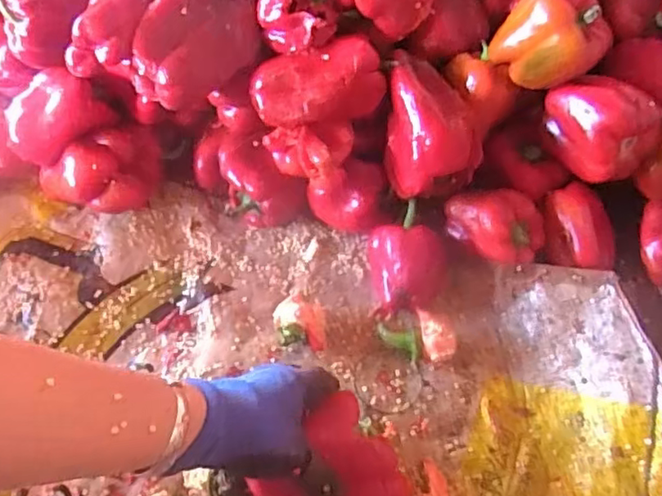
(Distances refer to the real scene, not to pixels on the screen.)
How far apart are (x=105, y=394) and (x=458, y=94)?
0.406m

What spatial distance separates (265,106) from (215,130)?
0.320 feet

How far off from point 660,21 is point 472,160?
0.800ft

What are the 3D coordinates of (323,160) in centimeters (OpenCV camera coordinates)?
(-0.7, -8.1, 55.9)

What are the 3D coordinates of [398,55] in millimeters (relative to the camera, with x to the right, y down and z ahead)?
(62, -178, 560)

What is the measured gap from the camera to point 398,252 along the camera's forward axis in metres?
0.586

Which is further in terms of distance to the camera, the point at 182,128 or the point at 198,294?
the point at 182,128

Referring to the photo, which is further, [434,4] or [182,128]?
[182,128]

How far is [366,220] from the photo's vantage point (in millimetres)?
626

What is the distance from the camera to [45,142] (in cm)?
62.2

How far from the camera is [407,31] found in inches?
22.99

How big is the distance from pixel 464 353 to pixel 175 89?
36.5 centimetres

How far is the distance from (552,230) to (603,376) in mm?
143

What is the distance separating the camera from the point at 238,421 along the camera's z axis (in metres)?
0.382

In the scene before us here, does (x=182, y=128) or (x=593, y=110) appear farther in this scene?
(x=182, y=128)

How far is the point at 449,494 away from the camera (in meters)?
0.505

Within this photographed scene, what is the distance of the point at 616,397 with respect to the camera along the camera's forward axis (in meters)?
0.499

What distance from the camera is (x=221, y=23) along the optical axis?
1.849ft

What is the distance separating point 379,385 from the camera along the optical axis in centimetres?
55.0

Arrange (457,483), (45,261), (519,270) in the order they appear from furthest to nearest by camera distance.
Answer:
(45,261) → (519,270) → (457,483)

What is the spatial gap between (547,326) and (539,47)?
247 millimetres

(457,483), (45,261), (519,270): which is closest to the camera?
(457,483)

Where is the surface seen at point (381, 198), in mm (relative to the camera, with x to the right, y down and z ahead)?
(52, -51, 621)
